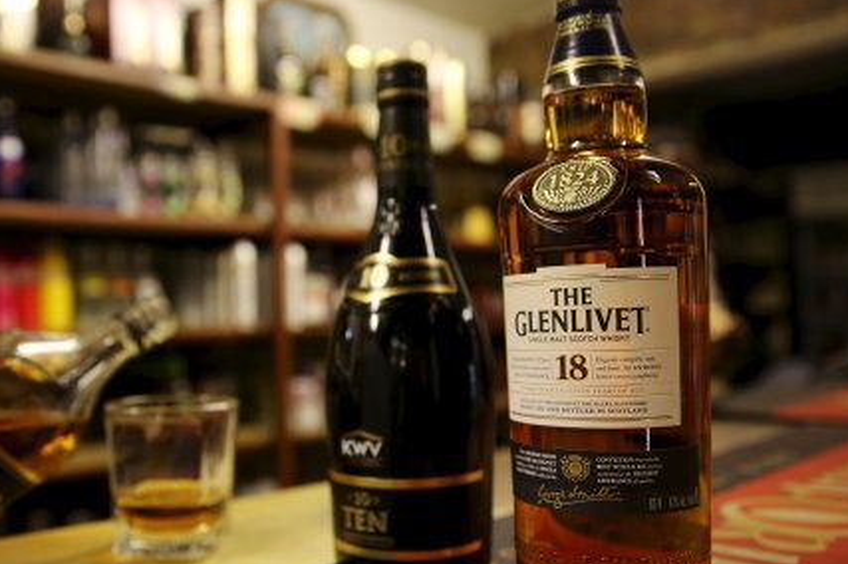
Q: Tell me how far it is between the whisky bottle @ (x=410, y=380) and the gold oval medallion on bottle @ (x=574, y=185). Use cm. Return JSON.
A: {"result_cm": 13.7}
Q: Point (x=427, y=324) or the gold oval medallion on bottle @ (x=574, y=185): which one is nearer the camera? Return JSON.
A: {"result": "gold oval medallion on bottle @ (x=574, y=185)"}
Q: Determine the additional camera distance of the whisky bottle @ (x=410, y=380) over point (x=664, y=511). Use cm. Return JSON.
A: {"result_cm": 7.8}
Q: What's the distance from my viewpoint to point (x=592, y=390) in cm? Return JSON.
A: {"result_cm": 48.1}
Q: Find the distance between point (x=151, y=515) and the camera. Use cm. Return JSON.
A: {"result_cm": 59.4}
